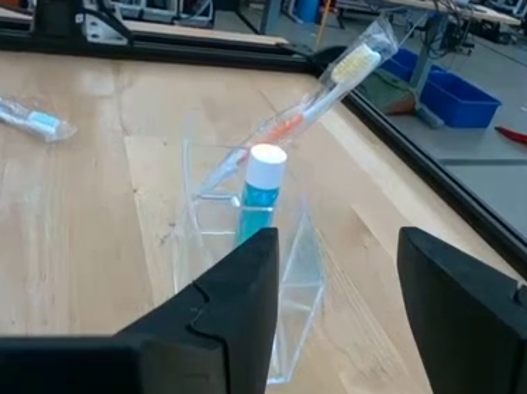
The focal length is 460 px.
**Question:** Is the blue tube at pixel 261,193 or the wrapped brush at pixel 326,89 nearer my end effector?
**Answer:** the blue tube

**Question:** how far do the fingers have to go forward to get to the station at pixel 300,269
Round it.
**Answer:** 19 cm

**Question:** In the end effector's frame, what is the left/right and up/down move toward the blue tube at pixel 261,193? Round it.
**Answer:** 3 cm left; 6 cm down

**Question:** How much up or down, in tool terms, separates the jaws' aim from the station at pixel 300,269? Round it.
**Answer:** 13 cm down

